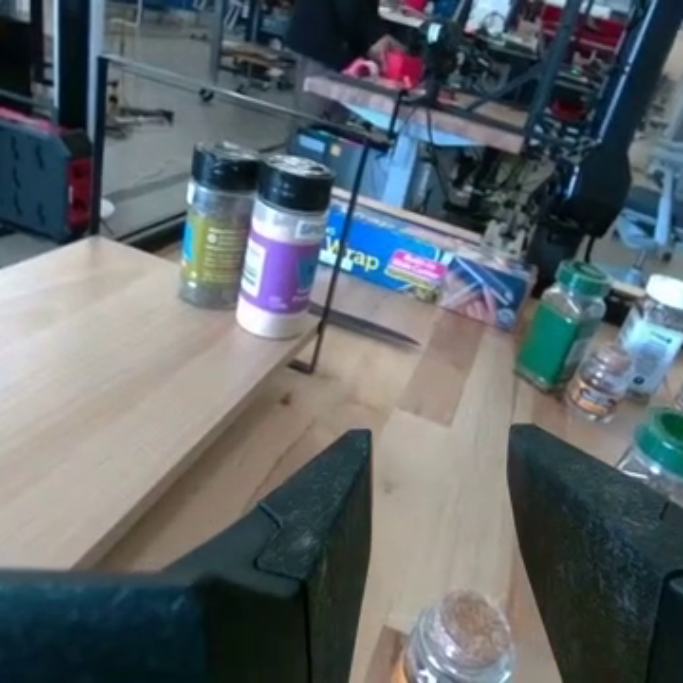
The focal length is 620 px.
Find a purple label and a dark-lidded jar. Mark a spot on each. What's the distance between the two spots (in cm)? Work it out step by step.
Purple label: pixel (279, 264), depth ≈ 38.7 cm
Dark-lidded jar: pixel (570, 313), depth ≈ 49.4 cm
Gap across the image ≈ 21.7 cm
Depth gap = 49.4 - 38.7 = 10.7 cm
Straight-line distance = sqrt(gap across the image^2 + depth gap^2) = sqrt(21.7^2 + 10.7^2) = 24.2 cm
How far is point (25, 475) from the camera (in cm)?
26.0
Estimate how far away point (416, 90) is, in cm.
207.7
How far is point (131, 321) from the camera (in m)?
0.38
